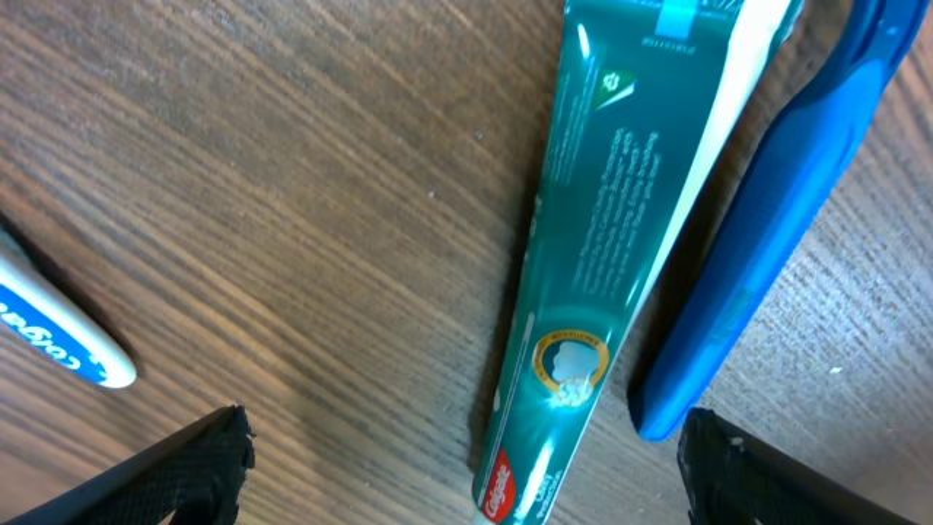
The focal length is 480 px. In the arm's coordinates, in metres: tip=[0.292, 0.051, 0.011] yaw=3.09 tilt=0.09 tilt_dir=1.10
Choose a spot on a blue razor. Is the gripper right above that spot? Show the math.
Blue razor: pixel (814, 136)
Where the gripper would land: (466, 348)
Offset right in the picture ≈ 0.051 m
Offset up in the picture ≈ 0.059 m
Picture right, in the arm's axes = (cos(yaw), sin(yaw)) = (cos(3.09), sin(3.09)) = (-0.999, 0.052)
Picture up, in the arm's axes = (-sin(yaw), cos(yaw)) = (-0.052, -0.999)
Move = offset right × picture right + offset up × picture up = 0.051 × (-0.999, 0.052) + 0.059 × (-0.052, -0.999) = (-0.054, -0.056) m
Target = tip + move = (0.292, 0.051) + (-0.054, -0.056) = (0.238, -0.005) m
Length of the move = √((-0.054)² + (-0.056)²) = 0.078 m
Lined up (within 0.02 m)? 0.078 ≥ 0.02, so no
